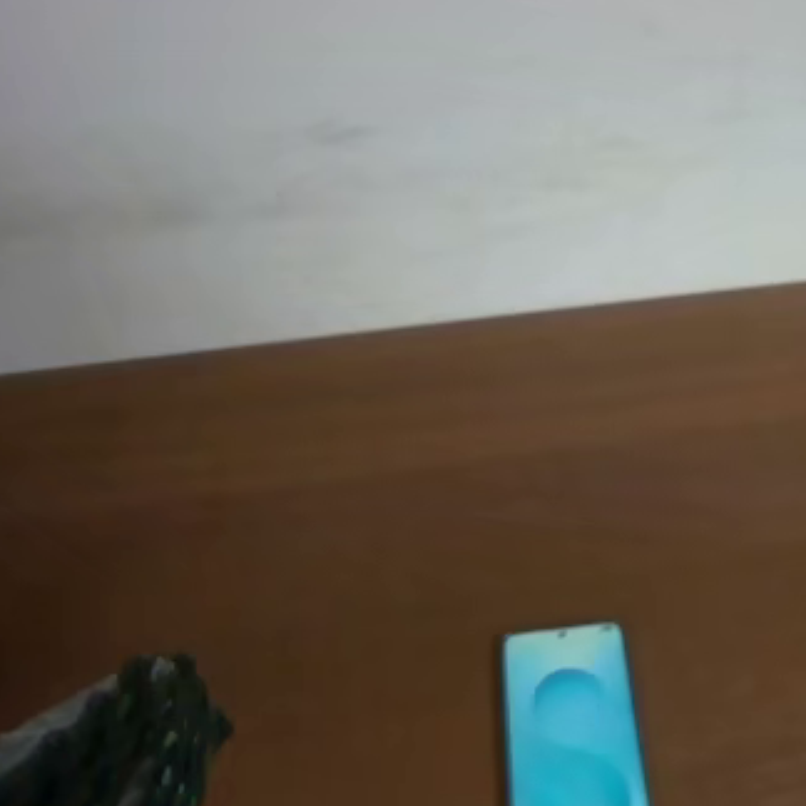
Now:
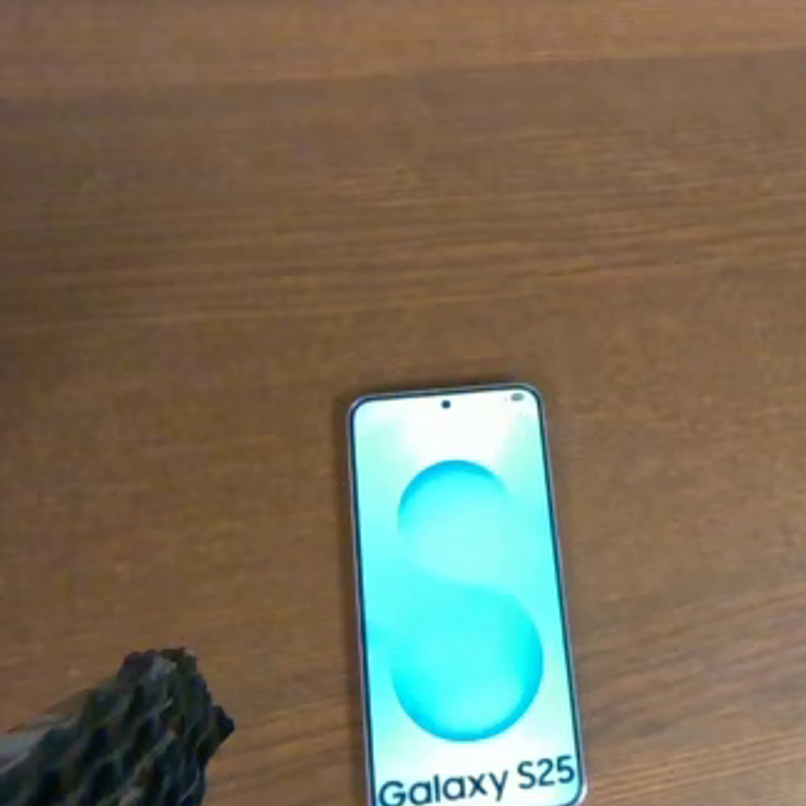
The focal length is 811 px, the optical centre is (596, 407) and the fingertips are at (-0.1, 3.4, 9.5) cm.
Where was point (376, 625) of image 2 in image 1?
[518, 779]
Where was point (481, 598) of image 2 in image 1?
[586, 760]
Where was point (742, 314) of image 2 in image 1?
[761, 573]
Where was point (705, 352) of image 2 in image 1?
[735, 597]
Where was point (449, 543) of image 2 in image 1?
[565, 723]
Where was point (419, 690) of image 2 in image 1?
out of view
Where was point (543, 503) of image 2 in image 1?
[627, 696]
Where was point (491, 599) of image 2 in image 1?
[593, 761]
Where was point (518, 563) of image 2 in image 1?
[611, 737]
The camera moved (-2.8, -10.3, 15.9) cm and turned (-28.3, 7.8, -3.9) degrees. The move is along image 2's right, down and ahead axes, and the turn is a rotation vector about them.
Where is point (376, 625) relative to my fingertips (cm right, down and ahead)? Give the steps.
Match in image 1: (518, 779)
Lens distortion: small
Corrected for the turn = (518, 779) rotated by (28.3, -7.8, 3.9) degrees = (404, 349)
Parallax in y = 349 - 625 = -276 px
Pixels from centre = 349 - 407 = -58 px
Depth = (focal length * move down - pixels from centre * move ahead) / parallax = (811 * (-10.3) - (-58) * 15.9) / (-276) = (-8353.3 - (-922.2)) / (-276) = -7431.1 / (-276) = 26.9 cm
Right of the camera = (x - centre x) * depth / focal length = (376 - 596) * 26.9 / 811 = -7.3 cm
Down from the camera = (y - centre y) * depth / focal length = (625 - 407) * 26.9 / 811 = 7.2 cm
From the fingertips = (right, down, depth) - fingertips = (-7.3, 7.2, 26.9) - (-0.1, 3.4, 9.5) = (-7.2, 3.8, 17.4) cm
Between the fingers? no
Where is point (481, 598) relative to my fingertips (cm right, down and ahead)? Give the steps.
Match in image 1: (586, 760)
Lens distortion: small
Corrected for the turn = (586, 760) rotated by (28.3, -7.8, 3.9) degrees = (469, 335)
Parallax in y = 335 - 598 = -263 px
Pixels from centre = 335 - 407 = -72 px
Depth = (focal length * move down - pixels from centre * move ahead) / parallax = (811 * (-10.3) - (-72) * 15.9) / (-263) = (-8353.3 - (-1144.8)) / (-263) = -7208.5 / (-263) = 27.4 cm
Right of the camera = (x - centre x) * depth / focal length = (481 - 596) * 27.4 / 811 = -3.9 cm
Down from the camera = (y - centre y) * depth / focal length = (598 - 407) * 27.4 / 811 = 6.5 cm
From the fingertips = (right, down, depth) - fingertips = (-3.9, 6.5, 27.4) - (-0.1, 3.4, 9.5) = (-3.8, 3.1, 17.9) cm
Between the fingers? no
